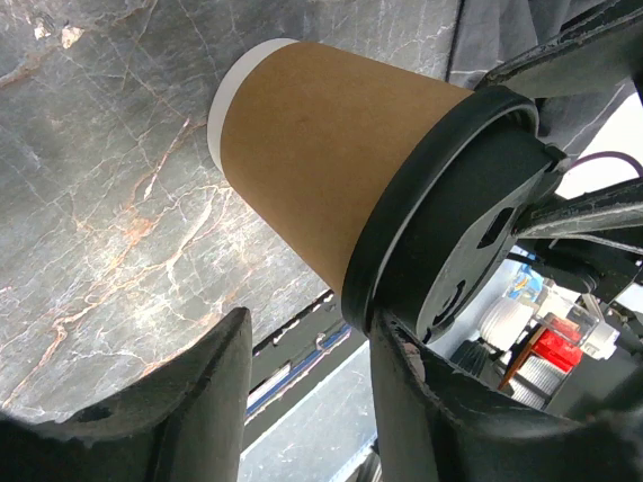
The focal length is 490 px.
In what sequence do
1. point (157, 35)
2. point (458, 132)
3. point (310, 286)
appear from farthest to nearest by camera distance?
1. point (310, 286)
2. point (157, 35)
3. point (458, 132)

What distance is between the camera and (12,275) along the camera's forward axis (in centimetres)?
15.4

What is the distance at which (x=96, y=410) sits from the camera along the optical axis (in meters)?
0.072

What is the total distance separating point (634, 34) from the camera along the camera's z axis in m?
0.166

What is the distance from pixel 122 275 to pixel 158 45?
0.290 feet

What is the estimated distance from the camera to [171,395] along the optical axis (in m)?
0.079

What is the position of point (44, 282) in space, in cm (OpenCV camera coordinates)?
(-9.5, 1.4, 16.4)

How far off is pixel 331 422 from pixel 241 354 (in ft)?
1.466

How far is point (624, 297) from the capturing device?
16.61 inches

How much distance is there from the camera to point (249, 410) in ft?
1.135

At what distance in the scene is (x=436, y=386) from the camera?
0.083 m

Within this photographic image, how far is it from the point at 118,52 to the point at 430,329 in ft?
0.417

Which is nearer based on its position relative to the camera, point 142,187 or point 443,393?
point 443,393

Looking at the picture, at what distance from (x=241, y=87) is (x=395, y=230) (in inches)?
3.15

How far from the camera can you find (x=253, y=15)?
0.169 meters

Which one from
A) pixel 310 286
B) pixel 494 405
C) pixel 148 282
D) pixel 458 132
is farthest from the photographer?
pixel 310 286

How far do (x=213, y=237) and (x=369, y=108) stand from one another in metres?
0.107

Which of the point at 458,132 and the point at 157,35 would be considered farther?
the point at 157,35

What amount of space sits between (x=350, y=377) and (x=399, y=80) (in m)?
0.387

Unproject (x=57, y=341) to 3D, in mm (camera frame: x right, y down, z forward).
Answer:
(-101, 39, 183)

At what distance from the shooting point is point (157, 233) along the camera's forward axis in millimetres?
191

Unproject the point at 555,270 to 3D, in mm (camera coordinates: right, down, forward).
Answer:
(210, 27, 439)

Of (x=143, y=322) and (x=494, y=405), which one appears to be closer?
(x=494, y=405)
